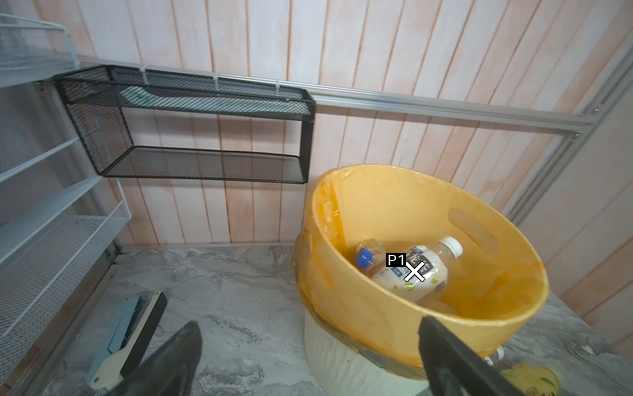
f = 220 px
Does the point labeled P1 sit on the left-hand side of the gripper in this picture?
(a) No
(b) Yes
a
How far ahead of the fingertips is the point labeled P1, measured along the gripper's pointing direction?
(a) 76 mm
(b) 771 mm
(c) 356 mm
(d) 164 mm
d
